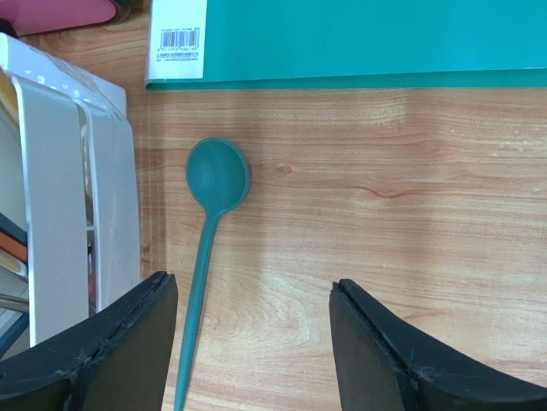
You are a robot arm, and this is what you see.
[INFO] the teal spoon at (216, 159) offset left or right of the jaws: 2.1 centimeters to the left
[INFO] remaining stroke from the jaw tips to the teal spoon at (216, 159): 13.6 centimeters
